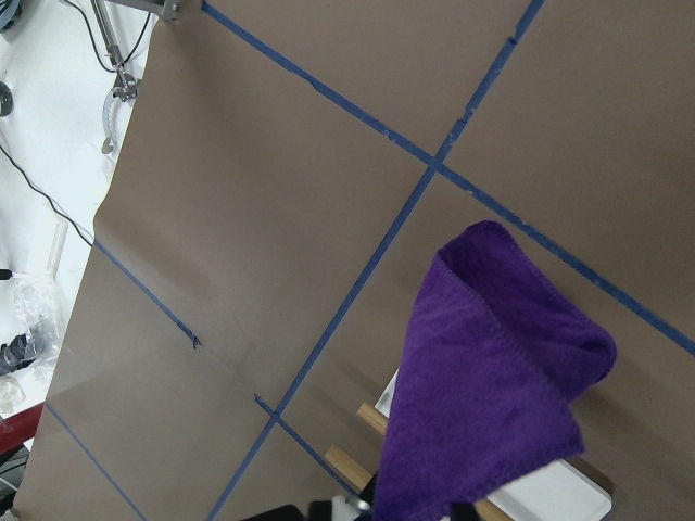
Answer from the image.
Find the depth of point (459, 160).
approx. 489 mm
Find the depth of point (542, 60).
approx. 436 mm
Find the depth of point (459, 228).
approx. 504 mm
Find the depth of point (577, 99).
approx. 429 mm
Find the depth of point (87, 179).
approx. 933 mm
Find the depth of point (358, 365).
approx. 597 mm
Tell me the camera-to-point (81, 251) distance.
approx. 985 mm
